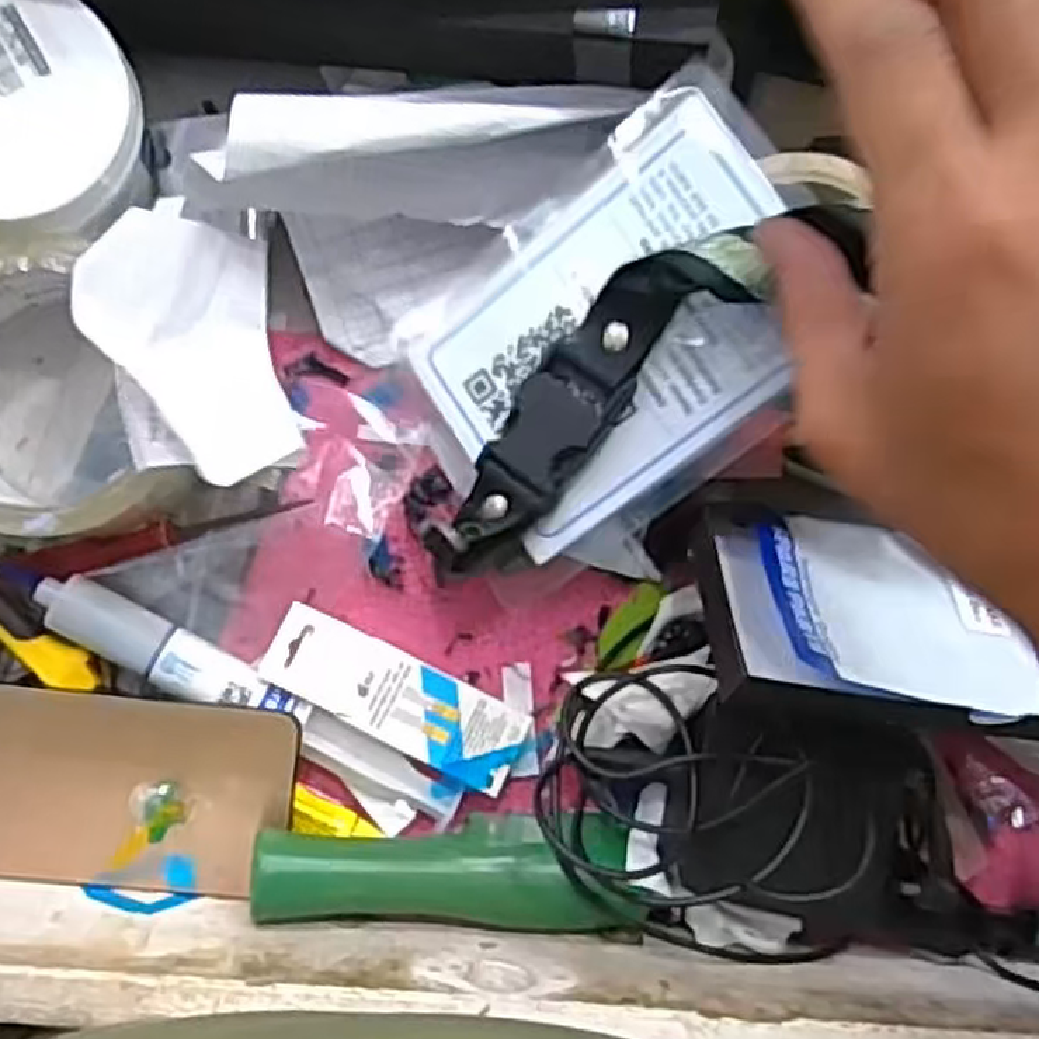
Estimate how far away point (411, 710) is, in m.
0.370
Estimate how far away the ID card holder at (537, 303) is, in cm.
34.7
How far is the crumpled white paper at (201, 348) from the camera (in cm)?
32.2
